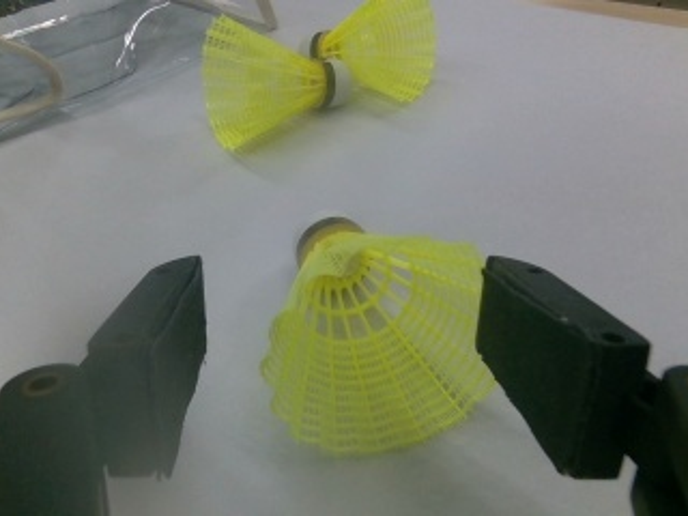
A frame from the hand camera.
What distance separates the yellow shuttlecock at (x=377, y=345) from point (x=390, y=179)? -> Estimated: 0.094 m.
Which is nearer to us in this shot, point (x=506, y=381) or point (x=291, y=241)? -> It looks like point (x=506, y=381) is nearer.
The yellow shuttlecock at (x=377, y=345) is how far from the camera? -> 0.151 m, roughly.
